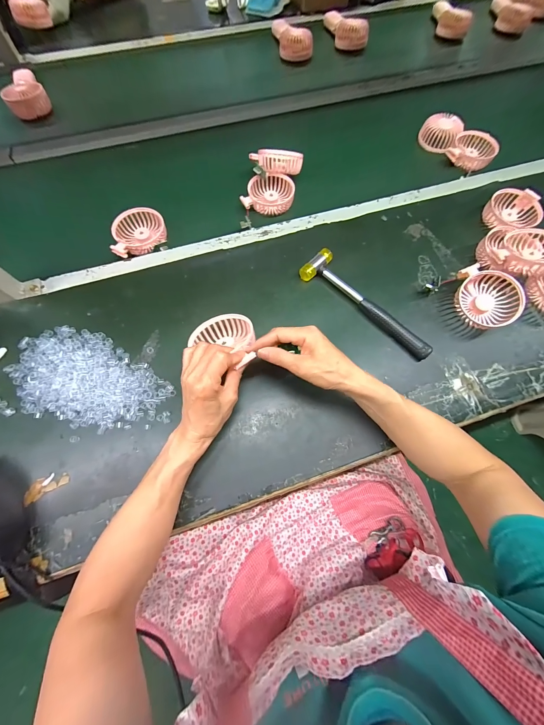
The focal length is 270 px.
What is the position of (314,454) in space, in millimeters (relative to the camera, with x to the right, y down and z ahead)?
(59, 127, 373)

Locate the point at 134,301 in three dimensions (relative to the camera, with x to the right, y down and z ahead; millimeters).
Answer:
(-221, -99, 435)

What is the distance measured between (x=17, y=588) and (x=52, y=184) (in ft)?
2.497

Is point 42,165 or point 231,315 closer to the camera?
point 231,315

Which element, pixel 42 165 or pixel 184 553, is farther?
pixel 42 165

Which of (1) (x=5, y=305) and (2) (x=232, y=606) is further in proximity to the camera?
(1) (x=5, y=305)

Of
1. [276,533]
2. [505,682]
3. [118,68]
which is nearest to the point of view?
[505,682]

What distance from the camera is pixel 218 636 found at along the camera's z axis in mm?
371

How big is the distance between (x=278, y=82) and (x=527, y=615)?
3.633 feet

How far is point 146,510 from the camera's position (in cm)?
29.8

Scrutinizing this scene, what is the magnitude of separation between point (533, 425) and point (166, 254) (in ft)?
4.457

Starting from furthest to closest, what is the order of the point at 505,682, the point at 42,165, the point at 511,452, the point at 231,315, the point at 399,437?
the point at 511,452 → the point at 42,165 → the point at 231,315 → the point at 399,437 → the point at 505,682

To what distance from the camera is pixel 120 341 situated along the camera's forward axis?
1.363ft

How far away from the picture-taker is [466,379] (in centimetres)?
41.2

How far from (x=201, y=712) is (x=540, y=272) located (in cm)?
65.1

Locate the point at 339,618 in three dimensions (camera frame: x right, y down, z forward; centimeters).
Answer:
(7.0, 26.4, 27.9)

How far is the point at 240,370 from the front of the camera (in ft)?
1.112

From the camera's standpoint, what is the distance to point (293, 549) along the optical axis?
43.8 centimetres

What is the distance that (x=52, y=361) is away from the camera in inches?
15.43

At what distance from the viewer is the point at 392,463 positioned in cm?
51.2

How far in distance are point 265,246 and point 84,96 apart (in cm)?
75.4

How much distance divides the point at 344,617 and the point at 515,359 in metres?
0.435

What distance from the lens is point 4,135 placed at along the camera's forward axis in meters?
0.755
